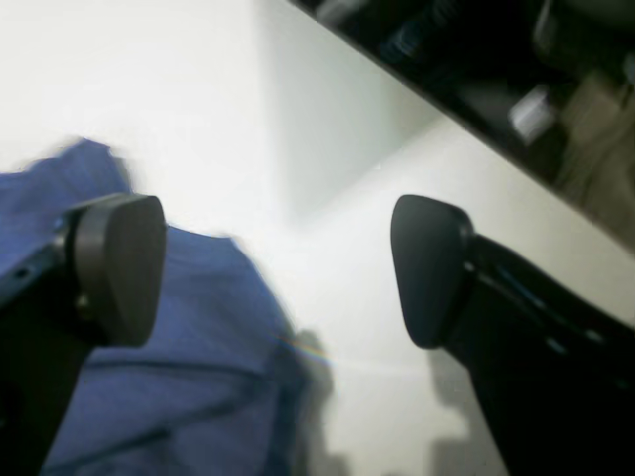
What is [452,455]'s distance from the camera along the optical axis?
243 millimetres

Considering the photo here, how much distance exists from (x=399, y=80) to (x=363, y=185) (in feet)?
0.394

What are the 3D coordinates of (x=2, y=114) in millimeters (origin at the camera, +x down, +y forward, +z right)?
(-125, 343, -316)

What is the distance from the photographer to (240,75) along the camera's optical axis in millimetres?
360

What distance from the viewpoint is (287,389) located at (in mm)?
255

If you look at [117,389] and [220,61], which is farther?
[220,61]

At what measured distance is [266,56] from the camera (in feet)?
1.209

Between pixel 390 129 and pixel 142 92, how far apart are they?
0.245 m

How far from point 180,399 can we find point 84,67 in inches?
13.47

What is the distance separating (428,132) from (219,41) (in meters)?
0.232

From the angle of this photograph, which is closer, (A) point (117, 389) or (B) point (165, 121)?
(A) point (117, 389)

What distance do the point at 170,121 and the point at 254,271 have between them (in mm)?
174

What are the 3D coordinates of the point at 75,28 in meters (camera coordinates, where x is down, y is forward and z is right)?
(-0.227, 0.375, -0.262)

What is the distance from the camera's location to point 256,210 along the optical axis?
31.2 cm

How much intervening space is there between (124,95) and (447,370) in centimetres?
38.0

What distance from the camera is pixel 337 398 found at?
0.257 m

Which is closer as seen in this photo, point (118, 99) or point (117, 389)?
point (117, 389)

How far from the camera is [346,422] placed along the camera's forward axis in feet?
0.827

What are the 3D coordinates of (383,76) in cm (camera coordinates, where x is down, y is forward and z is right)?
(-15.8, 35.9, 6.4)

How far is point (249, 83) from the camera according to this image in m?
0.357

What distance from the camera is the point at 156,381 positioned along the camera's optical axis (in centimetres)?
24.9
